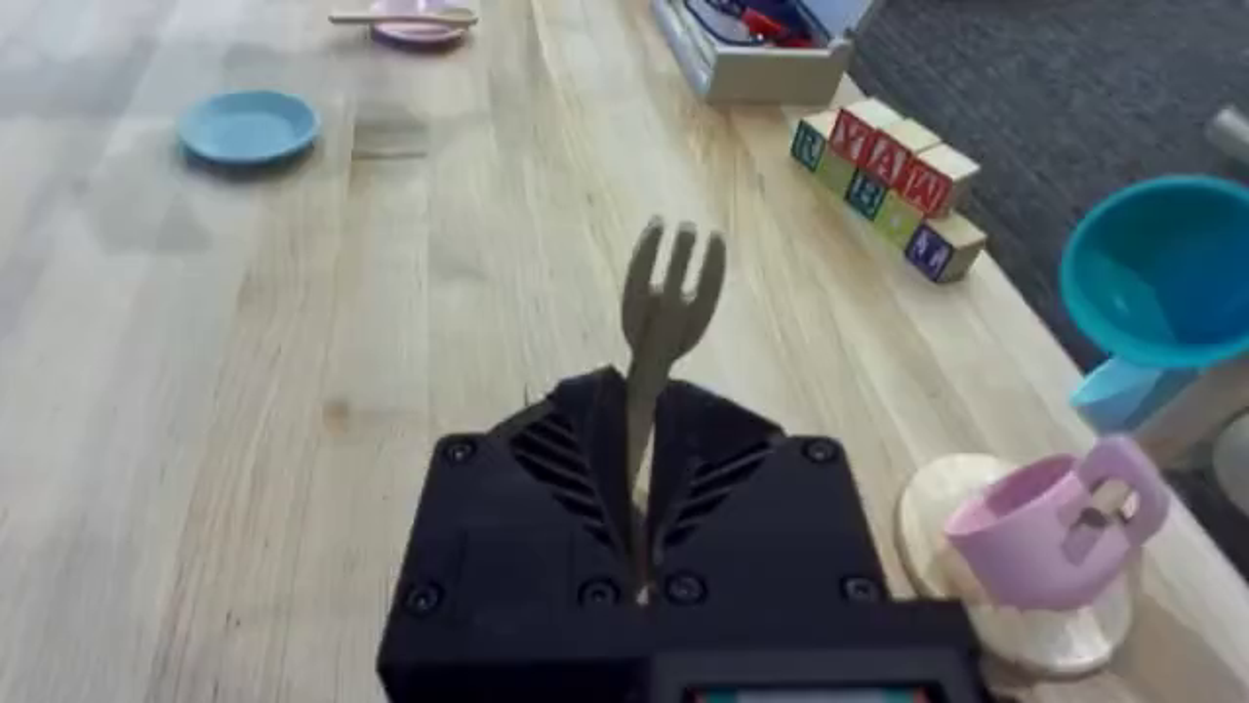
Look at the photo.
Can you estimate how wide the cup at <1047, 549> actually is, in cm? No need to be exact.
About 7 cm.
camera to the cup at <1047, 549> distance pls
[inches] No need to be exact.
About 9 in.
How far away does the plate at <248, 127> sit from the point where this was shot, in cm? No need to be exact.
About 45 cm.
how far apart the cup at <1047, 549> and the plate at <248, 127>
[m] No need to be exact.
About 0.48 m.
